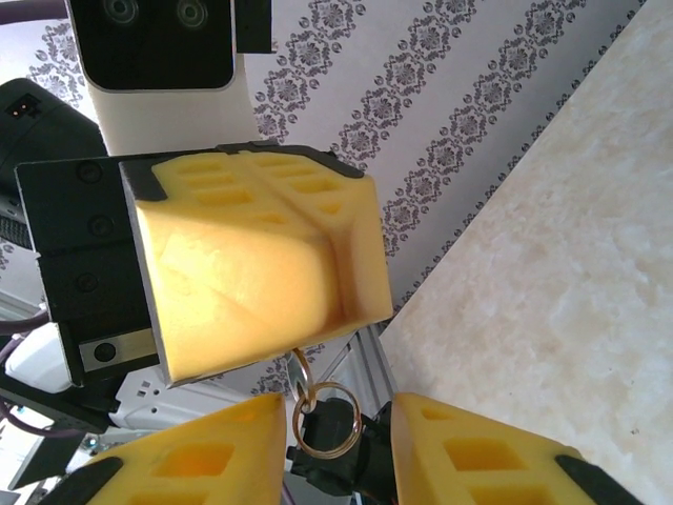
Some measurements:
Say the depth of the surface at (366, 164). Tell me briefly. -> The camera depth at the surface at (366, 164) is 67.0 centimetres.
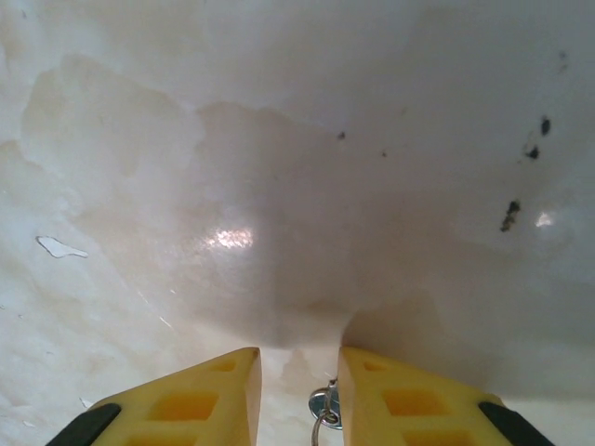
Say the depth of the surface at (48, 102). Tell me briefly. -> The camera depth at the surface at (48, 102) is 8.0 centimetres.
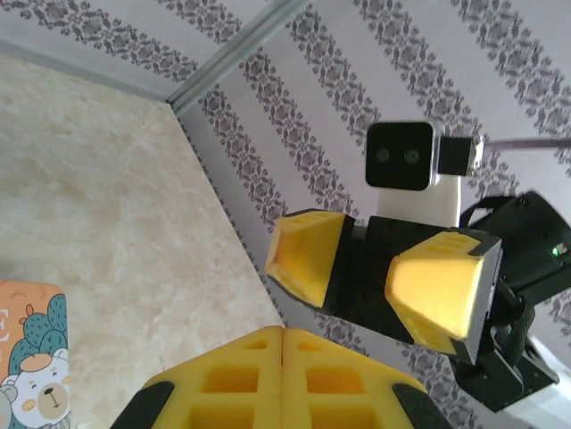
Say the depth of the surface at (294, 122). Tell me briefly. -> The camera depth at the surface at (294, 122) is 76.3 centimetres.
